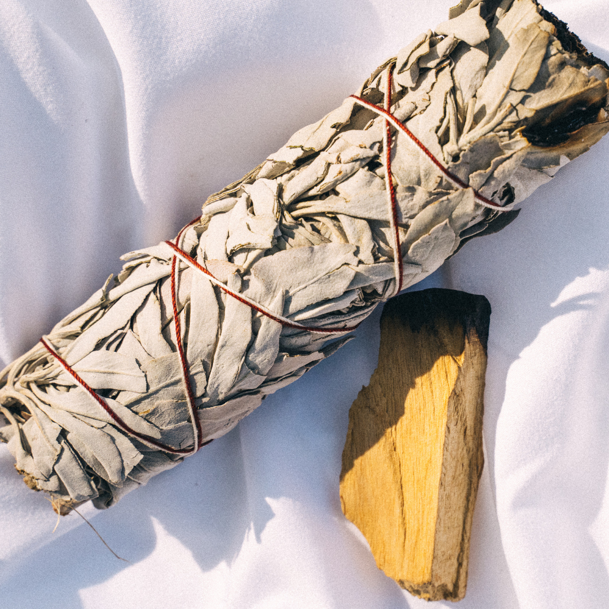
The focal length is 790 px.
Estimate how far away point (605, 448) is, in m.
0.147
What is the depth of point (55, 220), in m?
0.150
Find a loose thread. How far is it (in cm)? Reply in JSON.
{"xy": [100, 537], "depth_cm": 15.2}
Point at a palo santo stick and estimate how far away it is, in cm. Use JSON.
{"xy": [420, 440], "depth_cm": 14.2}
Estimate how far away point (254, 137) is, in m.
0.153
